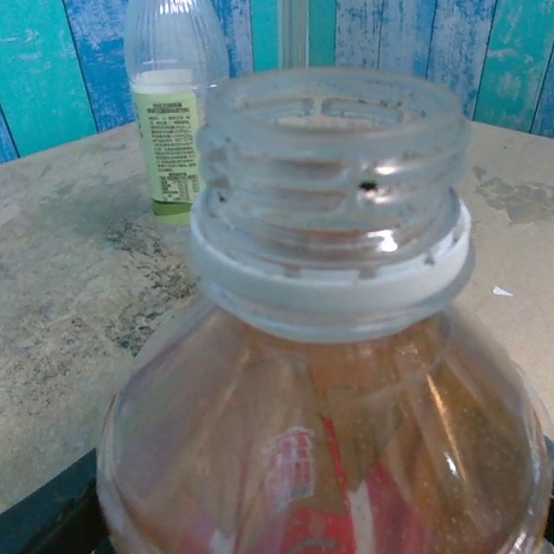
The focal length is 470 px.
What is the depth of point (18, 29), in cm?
45.3
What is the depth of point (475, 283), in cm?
32.6
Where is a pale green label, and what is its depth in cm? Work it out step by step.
Pixel: (168, 115)
Opposite edges: (166, 93), (168, 200)
Span in pixels = √((168 - 166)² + (200 - 93)²) = 107 px
Actual span ≈ 6.8 cm
Distance = focal length · actual span / span in pixels = 470 · 6.8 / 107 = 29.9 cm
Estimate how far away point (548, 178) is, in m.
0.47
